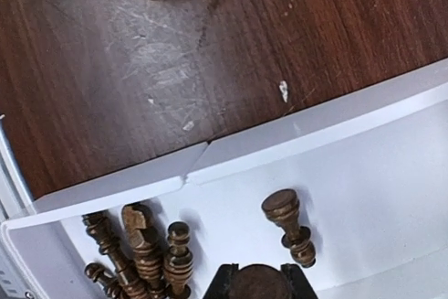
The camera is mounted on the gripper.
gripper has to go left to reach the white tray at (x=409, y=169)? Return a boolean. False
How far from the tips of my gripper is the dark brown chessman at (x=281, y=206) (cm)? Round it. 4 cm
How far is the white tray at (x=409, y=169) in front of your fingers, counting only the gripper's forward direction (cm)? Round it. 5 cm
